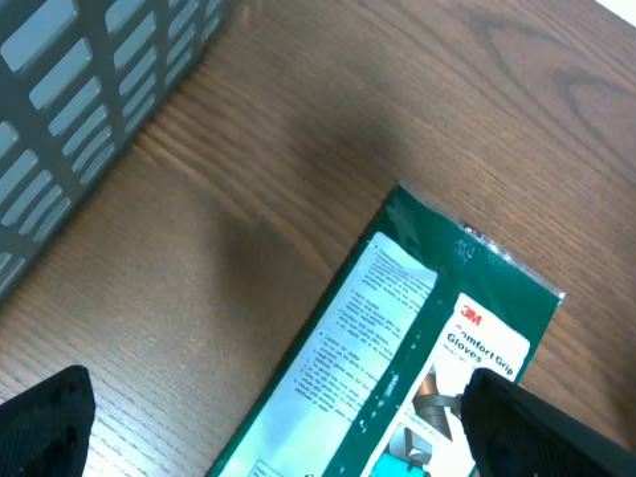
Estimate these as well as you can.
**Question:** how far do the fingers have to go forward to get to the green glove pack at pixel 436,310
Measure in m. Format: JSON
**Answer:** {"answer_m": 0.161}

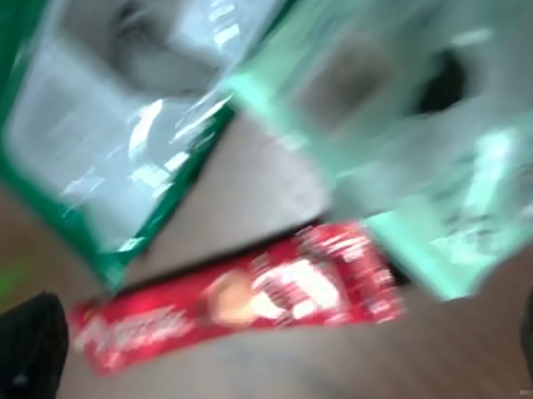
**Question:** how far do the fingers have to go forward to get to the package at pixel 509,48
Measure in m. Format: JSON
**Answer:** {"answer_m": 0.015}

